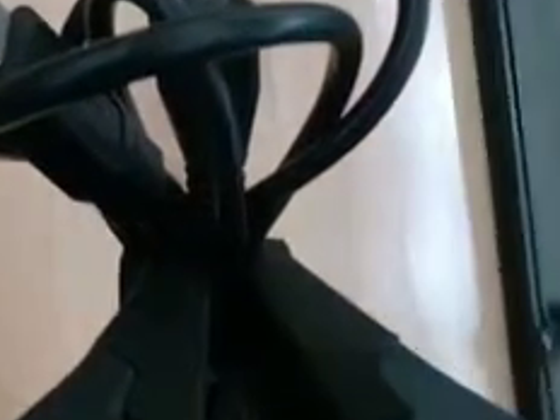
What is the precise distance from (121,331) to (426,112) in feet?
1.490

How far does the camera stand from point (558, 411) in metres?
0.571

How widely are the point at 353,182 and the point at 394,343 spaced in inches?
14.95

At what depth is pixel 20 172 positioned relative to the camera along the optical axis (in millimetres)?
308

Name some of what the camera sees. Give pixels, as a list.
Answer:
- black cable [170,37]

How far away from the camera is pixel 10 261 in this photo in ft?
0.998

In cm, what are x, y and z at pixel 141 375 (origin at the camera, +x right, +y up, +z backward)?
(-1.3, -1.5, -7.1)

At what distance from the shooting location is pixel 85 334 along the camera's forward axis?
32.8 cm

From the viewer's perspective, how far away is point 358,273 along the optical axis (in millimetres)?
461

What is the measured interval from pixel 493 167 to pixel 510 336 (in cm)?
11.6

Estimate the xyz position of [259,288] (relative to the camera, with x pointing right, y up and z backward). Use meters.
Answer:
(-0.003, -0.009, -0.096)

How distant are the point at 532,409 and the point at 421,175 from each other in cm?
18.4

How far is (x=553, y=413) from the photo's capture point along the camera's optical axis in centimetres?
56.6

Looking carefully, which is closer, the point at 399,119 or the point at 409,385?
the point at 409,385

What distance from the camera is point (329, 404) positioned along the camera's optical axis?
69 mm

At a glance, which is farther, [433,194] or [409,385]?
[433,194]

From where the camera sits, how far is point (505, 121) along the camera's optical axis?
55.3 centimetres
